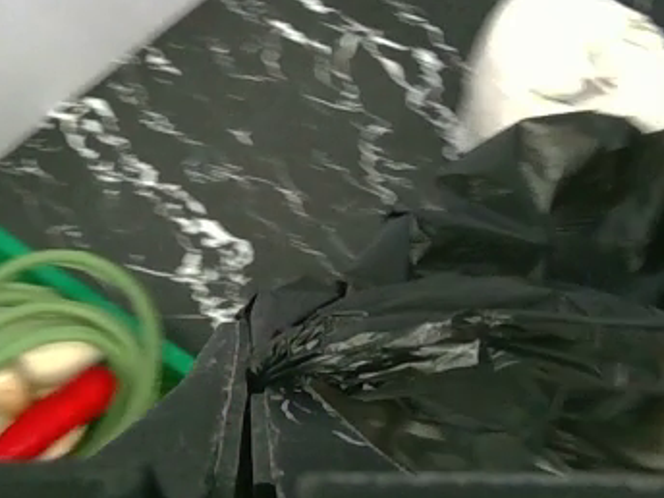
Operator: Could you estimate how far point <118, 180> is from the camera?
Robot: approx. 59.2 cm
Operator: camera to point <145, 163> distance pls
Robot: approx. 59.6 cm
Operator: How far off is point <657, 112> from whoever took this picture?
Robot: approx. 48.8 cm
Operator: Let me know the depth of point <269, 91>.
Robot: approx. 61.1 cm
Operator: does point <136, 363> exceed 30 cm in distance from the camera
Write 1 for yes and 0 for no.
Robot: 1
Operator: How far off is point <415, 174> from whoever took this picture?
Robot: approx. 57.8 cm
Operator: Guess how far point <105, 37> is from the lens.
Robot: approx. 60.2 cm
Operator: What's the as-the-crow-flies distance from point <657, 112> to point <269, 91>?
Robot: approx. 28.5 cm
